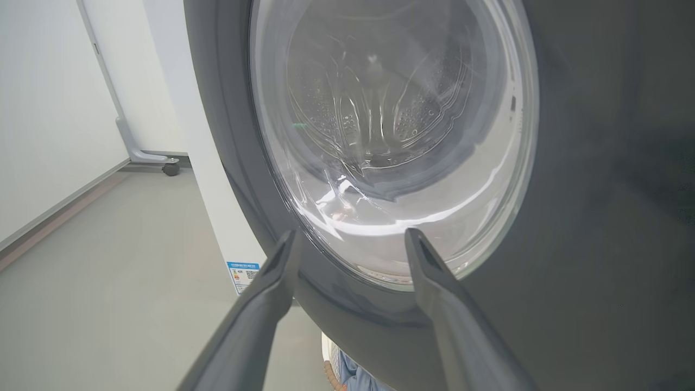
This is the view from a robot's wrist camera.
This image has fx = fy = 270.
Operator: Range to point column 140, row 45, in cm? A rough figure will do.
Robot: 79 centimeters
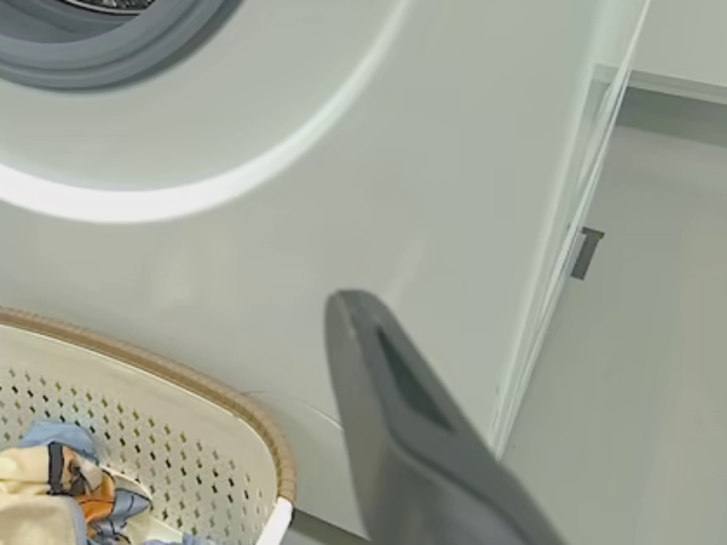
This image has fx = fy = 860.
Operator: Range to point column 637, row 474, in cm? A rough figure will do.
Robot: 68 centimeters
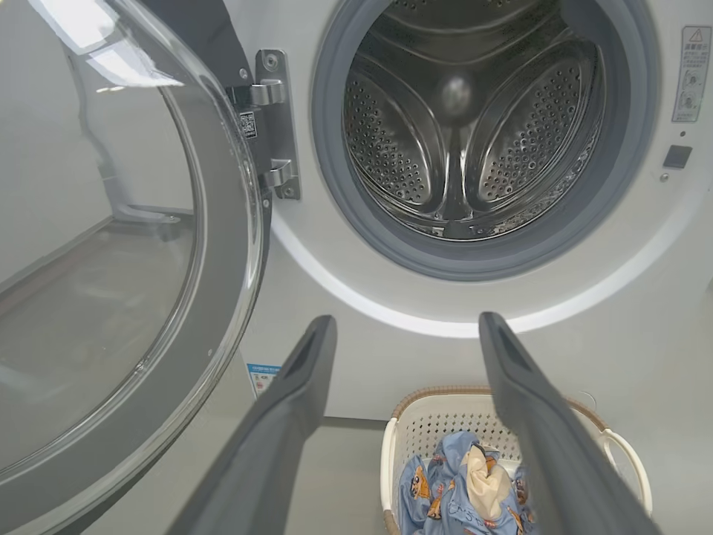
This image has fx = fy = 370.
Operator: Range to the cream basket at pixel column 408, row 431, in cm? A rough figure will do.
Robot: 44 centimeters
